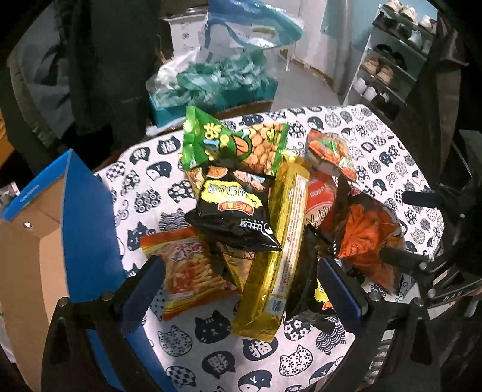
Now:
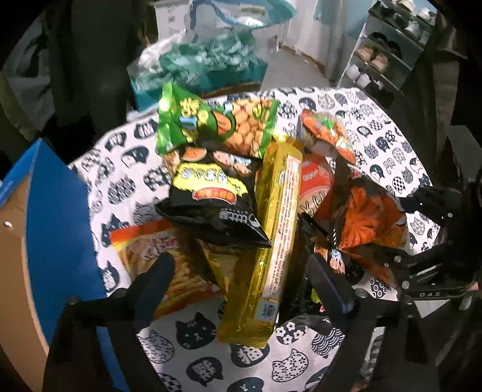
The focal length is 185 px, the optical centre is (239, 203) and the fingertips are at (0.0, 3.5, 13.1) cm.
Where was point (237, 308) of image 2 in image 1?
[251, 304]
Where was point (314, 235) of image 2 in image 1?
[318, 243]
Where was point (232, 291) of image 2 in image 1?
[247, 289]
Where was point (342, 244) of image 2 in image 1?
[340, 253]
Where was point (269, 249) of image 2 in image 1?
[279, 253]
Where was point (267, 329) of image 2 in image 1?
[275, 323]
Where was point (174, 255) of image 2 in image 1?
[198, 258]
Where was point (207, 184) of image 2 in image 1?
[229, 198]
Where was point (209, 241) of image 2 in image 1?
[229, 246]
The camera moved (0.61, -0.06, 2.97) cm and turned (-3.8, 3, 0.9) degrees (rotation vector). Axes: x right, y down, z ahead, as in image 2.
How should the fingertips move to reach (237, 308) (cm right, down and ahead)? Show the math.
Match in image 1: (251, 304)
Lens distortion: large, but it mostly cancels out here
Corrected for the turn = (251, 304) rotated by (3.8, -3, -0.9) degrees = (242, 288)
Parallax in y = 288 - 308 = -20 px
Pixels from centre = 288 - 203 = 85 px
Depth = (focal length · move down - pixels from centre · move ahead) / parallax = (185 · (-0.06) - 85 · 2.97) / (-20) = (-11.1 - 252.45) / (-20) = -263.55 / (-20) = 13.2 cm
Right of the camera ≈ -0.2 cm
Down from the camera ≈ 8.5 cm
From the fingertips = (right, down, depth) - fingertips = (-0.2, 8.5, 13.2) - (0.0, 3.5, 13.1) = (-0.2, 5.0, 0.1) cm
Would closing now pinch that exact spot? no
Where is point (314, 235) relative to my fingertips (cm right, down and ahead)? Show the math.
Match in image 1: (318, 243)
Lens distortion: small
Corrected for the turn = (318, 243) rotated by (3.8, -3, -0.9) degrees = (306, 229)
Parallax in x = 306 - 314 = -8 px, too small to triangulate
Depth ≈ 16.5 cm
Right of the camera ≈ 7.2 cm
Down from the camera ≈ 3.0 cm
From the fingertips = (right, down, depth) - fingertips = (7.2, 3.0, 16.5) - (0.0, 3.5, 13.1) = (7.2, -0.5, 3.4) cm
Would closing now pinch that exact spot? no
